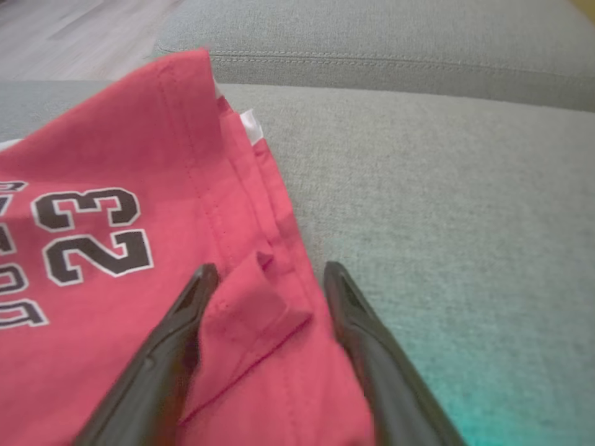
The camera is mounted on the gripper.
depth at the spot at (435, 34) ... 31.7cm
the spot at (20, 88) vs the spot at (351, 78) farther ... the spot at (351, 78)
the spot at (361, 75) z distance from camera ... 32.7cm
